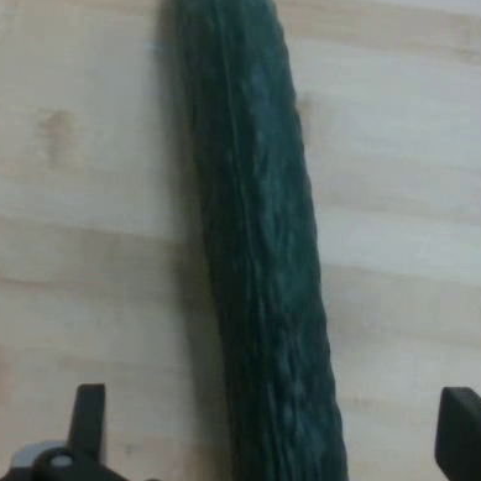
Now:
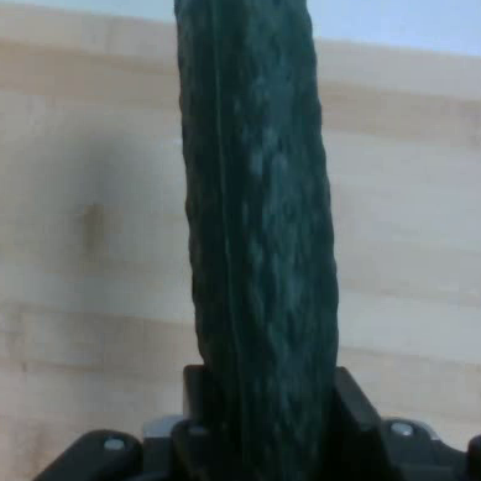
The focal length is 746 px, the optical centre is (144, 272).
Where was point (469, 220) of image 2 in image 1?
[464, 136]
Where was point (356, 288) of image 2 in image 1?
[345, 204]
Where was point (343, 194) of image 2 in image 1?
[329, 106]
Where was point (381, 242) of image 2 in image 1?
[371, 157]
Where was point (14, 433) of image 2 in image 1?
out of view
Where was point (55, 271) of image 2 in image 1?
[12, 179]
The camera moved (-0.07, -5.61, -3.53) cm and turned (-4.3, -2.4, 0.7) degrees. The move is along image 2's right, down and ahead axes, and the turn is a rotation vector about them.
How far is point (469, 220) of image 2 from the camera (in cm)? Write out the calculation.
In image 1: (464, 136)
Lens distortion: small
Corrected for the turn = (464, 136) rotated by (4.3, 2.4, -0.7) degrees = (506, 70)
Parallax in y = 70 − 220 = -150 px
Pixels from centre = 70 − 272 = -202 px
Depth = (focal length × move down − pixels from centre × move ahead) / parallax = (746 × (-5.61) − (-202) × (-3.53)) / (-150) = (-4185.06 − 713.06) / (-150) = -4898.12 / (-150) = 32.7 cm
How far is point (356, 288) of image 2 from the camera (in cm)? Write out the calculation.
In image 1: (345, 204)
Lens distortion: small
Corrected for the turn = (345, 204) rotated by (4.3, 2.4, -0.7) degrees = (380, 143)
Parallax in y = 143 − 288 = -145 px
Pixels from centre = 143 − 272 = -129 px
Depth = (focal length × move down − pixels from centre × move ahead) / parallax = (746 × (-5.61) − (-129) × (-3.53)) / (-145) = (-4185.06 − 455.37) / (-145) = -4640.43 / (-145) = 32.0 cm
